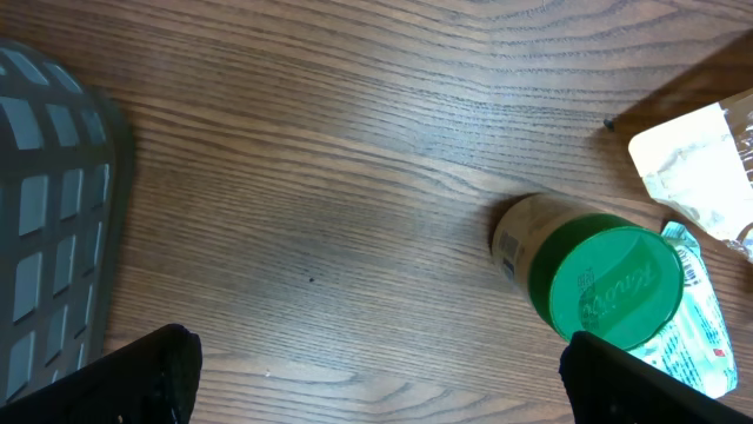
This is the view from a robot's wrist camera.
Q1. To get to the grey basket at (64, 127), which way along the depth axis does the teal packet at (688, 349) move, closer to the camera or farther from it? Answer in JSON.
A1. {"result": "closer"}

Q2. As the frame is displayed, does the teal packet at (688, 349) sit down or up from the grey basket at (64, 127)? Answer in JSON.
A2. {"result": "down"}

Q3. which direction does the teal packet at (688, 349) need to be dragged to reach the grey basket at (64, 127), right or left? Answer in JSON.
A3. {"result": "left"}

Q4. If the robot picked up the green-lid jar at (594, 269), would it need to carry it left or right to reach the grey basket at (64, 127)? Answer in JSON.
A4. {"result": "left"}

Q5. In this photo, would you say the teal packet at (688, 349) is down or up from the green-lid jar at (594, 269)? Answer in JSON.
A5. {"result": "down"}

